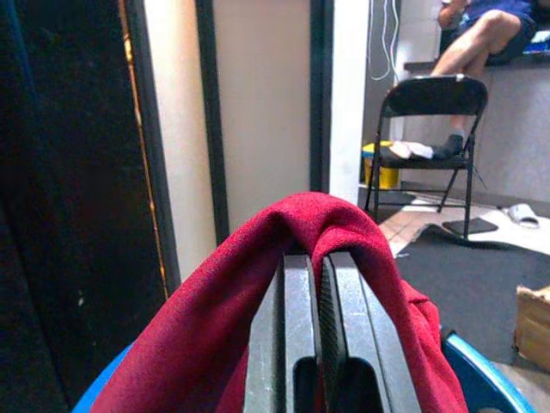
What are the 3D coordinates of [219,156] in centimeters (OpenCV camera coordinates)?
(-15.3, -13.0, 95.6)

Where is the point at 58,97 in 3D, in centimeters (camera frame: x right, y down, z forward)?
(-19.5, -9.6, 31.2)

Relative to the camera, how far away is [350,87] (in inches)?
42.81

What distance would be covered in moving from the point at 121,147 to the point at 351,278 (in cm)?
34.7

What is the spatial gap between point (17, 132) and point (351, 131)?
38.59 inches

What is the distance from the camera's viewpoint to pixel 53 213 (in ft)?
1.07

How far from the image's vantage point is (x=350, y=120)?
1.12m

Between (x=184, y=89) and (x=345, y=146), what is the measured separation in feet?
1.79

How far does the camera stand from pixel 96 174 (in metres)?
0.35

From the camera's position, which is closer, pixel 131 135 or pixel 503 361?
pixel 131 135

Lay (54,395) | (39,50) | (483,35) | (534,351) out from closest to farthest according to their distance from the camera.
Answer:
(39,50), (54,395), (534,351), (483,35)

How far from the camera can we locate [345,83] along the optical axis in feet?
3.47

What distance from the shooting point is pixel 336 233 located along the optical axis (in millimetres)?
98

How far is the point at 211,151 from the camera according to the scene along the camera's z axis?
37.17 inches

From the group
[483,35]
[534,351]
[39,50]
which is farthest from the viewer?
[483,35]

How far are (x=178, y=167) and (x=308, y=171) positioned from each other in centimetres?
39.8

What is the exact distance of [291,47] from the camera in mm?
941

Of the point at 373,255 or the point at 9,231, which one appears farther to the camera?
the point at 9,231

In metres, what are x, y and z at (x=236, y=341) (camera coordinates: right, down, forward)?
(-0.012, 0.041, 0.104)

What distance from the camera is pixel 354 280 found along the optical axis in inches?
3.20

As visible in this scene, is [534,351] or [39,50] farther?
[534,351]

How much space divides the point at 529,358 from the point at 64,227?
1083mm

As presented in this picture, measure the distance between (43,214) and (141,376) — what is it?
288mm
